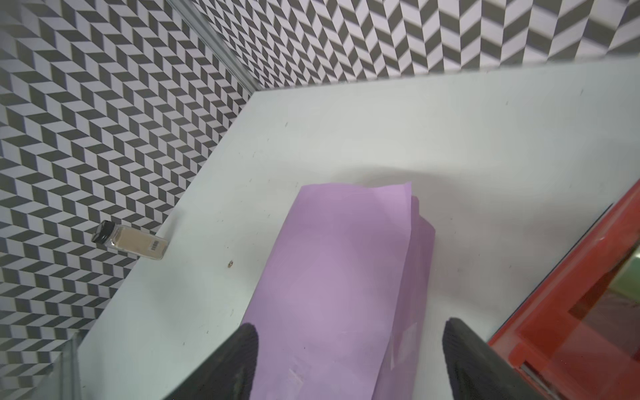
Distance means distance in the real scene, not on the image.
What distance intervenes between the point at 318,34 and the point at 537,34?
335mm

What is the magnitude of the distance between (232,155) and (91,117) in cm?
27.3

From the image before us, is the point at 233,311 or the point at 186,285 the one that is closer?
the point at 233,311

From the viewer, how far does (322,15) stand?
15.22 inches

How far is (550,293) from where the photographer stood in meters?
0.13

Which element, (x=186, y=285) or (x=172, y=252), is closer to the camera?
(x=186, y=285)

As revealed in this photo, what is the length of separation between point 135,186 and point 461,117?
0.70 meters

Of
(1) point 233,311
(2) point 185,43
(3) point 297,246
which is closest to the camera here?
(3) point 297,246

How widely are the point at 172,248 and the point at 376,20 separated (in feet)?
1.86

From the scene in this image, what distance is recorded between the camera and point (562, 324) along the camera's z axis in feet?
0.40

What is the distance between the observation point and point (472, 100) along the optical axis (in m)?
0.29

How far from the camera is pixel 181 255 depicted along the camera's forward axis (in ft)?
1.48

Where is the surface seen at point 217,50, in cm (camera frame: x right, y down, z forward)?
(-33.1, -39.9, 59.8)

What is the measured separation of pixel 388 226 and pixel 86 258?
0.71 meters

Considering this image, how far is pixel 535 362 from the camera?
0.11 meters

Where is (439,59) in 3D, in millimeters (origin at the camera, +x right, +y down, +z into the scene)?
(148, -210, 335)

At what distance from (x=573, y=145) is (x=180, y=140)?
2.483 feet

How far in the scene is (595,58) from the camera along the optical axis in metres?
0.24

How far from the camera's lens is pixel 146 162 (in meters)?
0.55

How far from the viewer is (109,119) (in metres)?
0.48

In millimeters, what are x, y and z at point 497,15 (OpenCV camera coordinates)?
(185, -216, 265)

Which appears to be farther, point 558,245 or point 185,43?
point 185,43

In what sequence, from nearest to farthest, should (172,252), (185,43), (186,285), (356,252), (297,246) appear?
(356,252) < (297,246) < (186,285) < (172,252) < (185,43)
